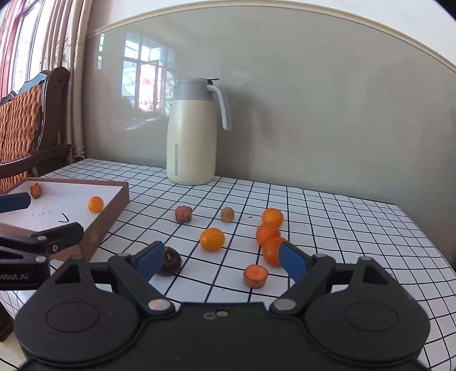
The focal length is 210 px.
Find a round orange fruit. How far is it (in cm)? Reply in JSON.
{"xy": [266, 231], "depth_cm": 31.0}
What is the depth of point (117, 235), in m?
0.316
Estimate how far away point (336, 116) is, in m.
0.509
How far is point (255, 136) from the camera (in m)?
0.590
